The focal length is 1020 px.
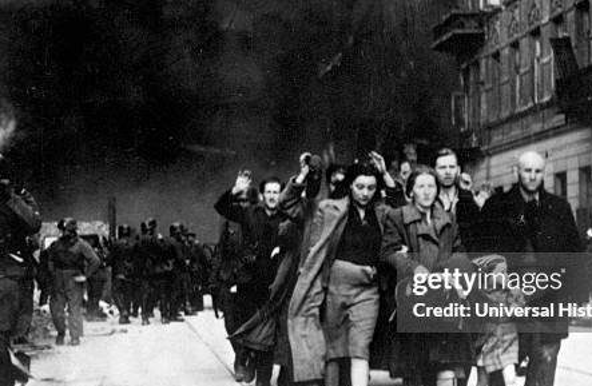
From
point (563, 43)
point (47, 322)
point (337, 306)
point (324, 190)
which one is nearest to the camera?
point (337, 306)

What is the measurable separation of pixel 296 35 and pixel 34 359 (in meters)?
6.96

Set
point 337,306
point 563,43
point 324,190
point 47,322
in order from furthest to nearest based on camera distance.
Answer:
point 563,43 → point 47,322 → point 324,190 → point 337,306

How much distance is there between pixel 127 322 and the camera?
19.4 m

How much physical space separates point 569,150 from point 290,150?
7.74 m

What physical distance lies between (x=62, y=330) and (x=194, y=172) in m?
13.3

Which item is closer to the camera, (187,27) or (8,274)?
(8,274)

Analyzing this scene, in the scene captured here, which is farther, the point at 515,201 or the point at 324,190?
the point at 324,190

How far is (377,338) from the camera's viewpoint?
7017 millimetres

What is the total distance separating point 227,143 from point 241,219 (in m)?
15.7

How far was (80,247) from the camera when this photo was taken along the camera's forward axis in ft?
51.1

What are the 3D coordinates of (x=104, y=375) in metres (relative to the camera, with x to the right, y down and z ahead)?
(-1.90, 1.83, 10.20)

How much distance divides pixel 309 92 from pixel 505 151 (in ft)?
18.1

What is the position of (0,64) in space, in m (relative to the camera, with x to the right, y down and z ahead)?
(-3.18, -1.38, 11.08)

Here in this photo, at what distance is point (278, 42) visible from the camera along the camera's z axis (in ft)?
55.2

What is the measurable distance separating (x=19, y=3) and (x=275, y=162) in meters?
17.9

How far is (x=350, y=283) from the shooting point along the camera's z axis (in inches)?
272

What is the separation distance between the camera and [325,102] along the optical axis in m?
23.0

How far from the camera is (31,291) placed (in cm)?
802

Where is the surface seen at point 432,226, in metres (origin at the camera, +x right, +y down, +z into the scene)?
(0.92, 0.23, 6.87)

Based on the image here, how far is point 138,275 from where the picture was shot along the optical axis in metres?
19.9

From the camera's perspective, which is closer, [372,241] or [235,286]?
[372,241]

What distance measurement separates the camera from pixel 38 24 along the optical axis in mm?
11231
